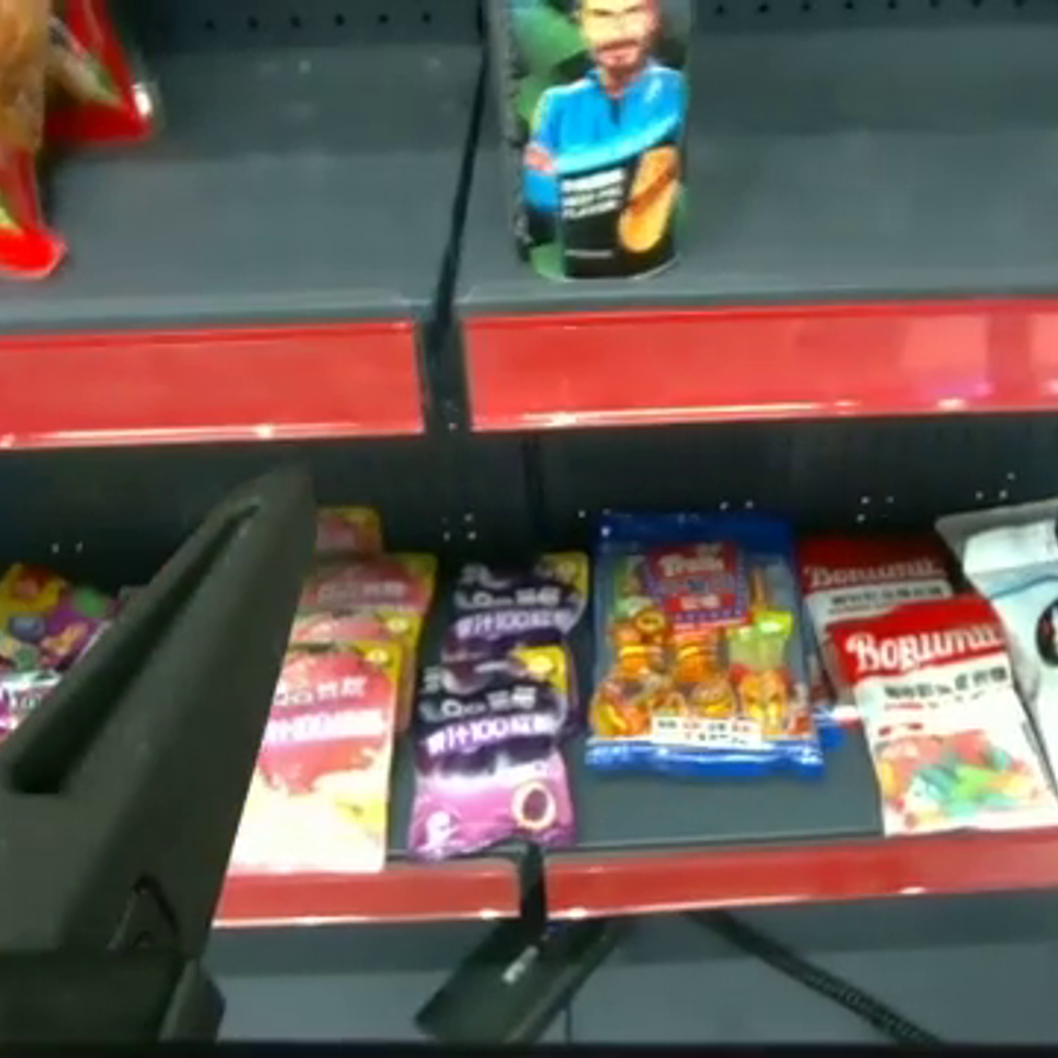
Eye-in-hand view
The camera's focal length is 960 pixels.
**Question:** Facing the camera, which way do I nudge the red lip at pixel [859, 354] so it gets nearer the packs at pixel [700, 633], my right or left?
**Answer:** Right.

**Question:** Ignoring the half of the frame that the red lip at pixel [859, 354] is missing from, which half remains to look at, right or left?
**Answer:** Right.

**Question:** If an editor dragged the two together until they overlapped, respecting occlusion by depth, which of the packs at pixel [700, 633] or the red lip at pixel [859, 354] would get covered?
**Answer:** The packs.

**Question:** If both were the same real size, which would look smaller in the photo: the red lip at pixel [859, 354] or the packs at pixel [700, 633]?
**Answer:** The packs.

